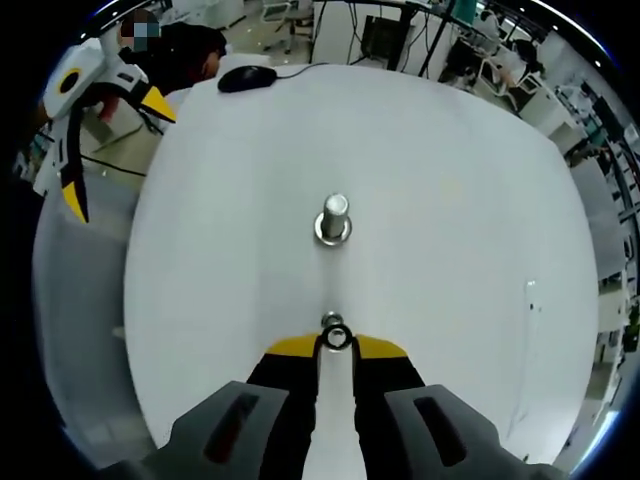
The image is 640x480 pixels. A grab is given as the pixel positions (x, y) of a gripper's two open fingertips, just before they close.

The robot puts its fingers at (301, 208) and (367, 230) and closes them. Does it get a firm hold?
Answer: Yes

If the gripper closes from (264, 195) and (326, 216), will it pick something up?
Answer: No

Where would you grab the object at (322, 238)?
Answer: [[310, 215], [357, 226]]

